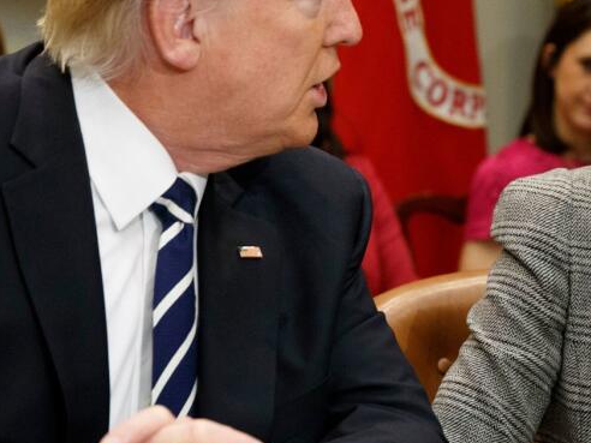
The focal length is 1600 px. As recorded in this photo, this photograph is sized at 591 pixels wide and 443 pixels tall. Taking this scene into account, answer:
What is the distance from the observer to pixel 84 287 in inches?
61.1

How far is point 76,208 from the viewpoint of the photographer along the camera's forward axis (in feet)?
5.16

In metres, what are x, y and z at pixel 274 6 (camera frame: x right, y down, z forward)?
(-0.02, -0.23, 1.68)

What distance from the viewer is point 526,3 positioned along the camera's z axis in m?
4.87

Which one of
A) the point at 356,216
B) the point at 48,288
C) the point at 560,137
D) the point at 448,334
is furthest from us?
the point at 560,137

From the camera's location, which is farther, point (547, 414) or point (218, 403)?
point (547, 414)

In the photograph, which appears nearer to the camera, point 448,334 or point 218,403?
point 218,403

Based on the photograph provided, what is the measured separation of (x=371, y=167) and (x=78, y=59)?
2713 millimetres

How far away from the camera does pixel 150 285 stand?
164 cm

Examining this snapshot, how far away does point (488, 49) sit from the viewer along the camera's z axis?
4.84 m

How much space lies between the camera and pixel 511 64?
16.0 feet

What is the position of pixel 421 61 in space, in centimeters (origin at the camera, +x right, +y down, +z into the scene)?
(35, -45, 445)

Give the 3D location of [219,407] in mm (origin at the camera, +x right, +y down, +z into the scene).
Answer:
(-76, 186, 1608)

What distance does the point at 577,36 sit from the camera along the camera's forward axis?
4.36 meters

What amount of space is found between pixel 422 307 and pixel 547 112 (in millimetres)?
2412

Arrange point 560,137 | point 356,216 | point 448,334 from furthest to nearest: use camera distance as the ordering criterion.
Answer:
1. point 560,137
2. point 448,334
3. point 356,216

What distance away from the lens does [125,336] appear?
5.28 ft

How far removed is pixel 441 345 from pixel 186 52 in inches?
26.5

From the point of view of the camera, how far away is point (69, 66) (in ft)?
5.54

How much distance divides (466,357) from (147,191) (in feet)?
1.88

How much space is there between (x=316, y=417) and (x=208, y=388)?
15 cm

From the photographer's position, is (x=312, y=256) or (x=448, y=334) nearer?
(x=312, y=256)

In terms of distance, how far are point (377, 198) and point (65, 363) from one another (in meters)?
2.72
